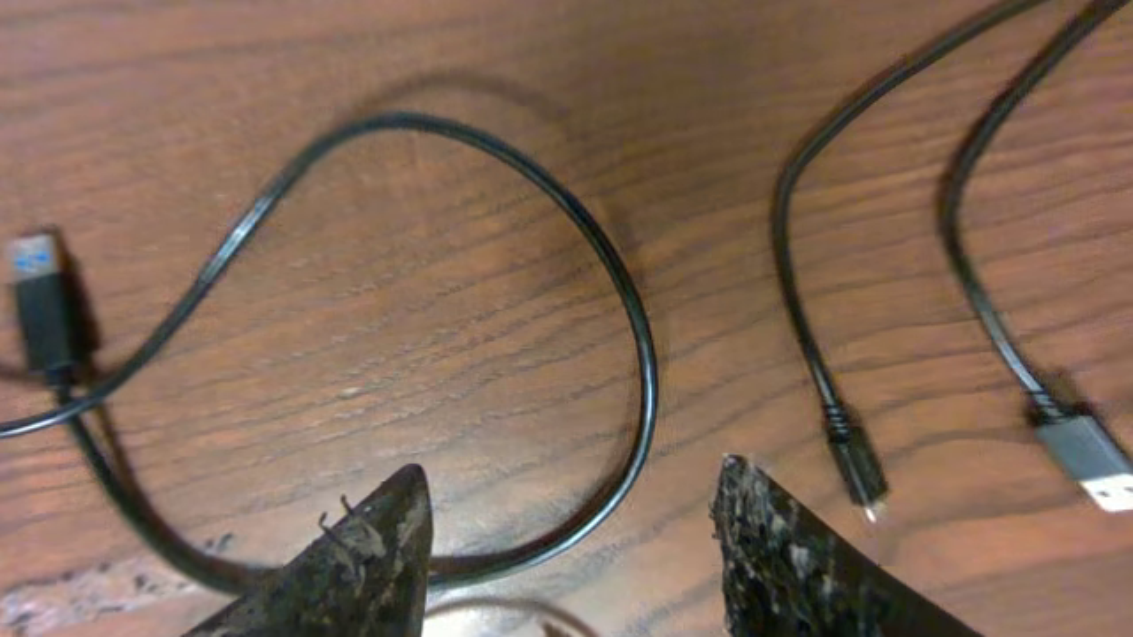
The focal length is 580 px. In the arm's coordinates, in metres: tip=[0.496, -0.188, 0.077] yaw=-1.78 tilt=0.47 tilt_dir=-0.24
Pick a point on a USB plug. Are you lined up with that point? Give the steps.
USB plug: at (45, 301)
Going straight down, the gripper lands at: (557, 441)
Gap right in the picture ≈ -0.154 m
Gap up in the picture ≈ 0.042 m
Picture right, in the arm's axes = (cos(yaw), sin(yaw)) = (cos(-1.78), sin(-1.78)) = (-0.208, -0.978)
Picture up, in the arm's axes = (-sin(yaw), cos(yaw)) = (0.978, -0.208)
Move = gap right × picture right + gap up × picture up = -0.154 × (-0.208, -0.978) + 0.042 × (0.978, -0.208) = (0.073, 0.142) m
New position = tip + move = (0.496, -0.188) + (0.073, 0.142) = (0.569, -0.046) m
Length of the move = √(0.073² + 0.142²) = 0.160 m
Lined up (within 0.02 m)? 0.160 ≥ 0.02, so no
